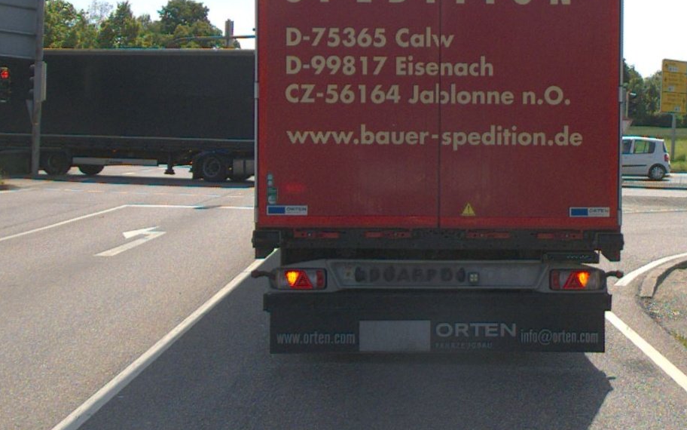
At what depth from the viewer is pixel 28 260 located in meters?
15.3

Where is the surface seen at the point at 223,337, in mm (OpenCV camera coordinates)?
(-917, 895, 9556)

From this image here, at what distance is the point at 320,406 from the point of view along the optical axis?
829 cm

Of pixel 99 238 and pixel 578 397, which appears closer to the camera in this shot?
pixel 578 397

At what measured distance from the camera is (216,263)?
1510cm

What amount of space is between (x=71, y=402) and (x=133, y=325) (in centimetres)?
290

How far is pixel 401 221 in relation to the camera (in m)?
8.40

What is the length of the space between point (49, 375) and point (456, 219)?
2.84 m

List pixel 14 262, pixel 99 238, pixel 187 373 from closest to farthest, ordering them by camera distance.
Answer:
pixel 187 373, pixel 14 262, pixel 99 238

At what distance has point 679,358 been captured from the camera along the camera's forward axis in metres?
8.79

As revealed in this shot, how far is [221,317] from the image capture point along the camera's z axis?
423 inches

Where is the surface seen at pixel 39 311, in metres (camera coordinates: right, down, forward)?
(-2.65, 0.80, 10.97)

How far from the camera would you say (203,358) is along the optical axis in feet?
28.7

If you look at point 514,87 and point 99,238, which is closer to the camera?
point 514,87

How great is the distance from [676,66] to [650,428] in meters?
54.7

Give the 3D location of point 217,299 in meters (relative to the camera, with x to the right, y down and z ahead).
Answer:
(-1.19, 0.76, 11.77)

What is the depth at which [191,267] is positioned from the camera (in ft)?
48.2

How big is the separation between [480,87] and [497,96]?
0.51ft

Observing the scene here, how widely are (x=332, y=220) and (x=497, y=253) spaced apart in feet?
8.36

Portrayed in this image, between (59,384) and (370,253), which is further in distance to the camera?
(370,253)

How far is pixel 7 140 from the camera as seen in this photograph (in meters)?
41.2

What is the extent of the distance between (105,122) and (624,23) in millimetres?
33015

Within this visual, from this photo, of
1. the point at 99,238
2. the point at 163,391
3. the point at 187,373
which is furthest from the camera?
the point at 99,238
